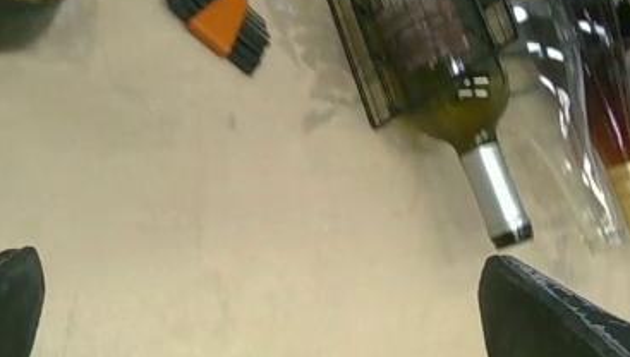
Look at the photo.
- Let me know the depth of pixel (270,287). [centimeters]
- around 45.4 cm
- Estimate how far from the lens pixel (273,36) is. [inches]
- around 20.4 in
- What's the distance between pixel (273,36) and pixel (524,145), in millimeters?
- around 244 mm
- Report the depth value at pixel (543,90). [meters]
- around 0.610 m
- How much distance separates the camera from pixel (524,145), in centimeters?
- around 62.8 cm
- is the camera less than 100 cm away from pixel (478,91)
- yes
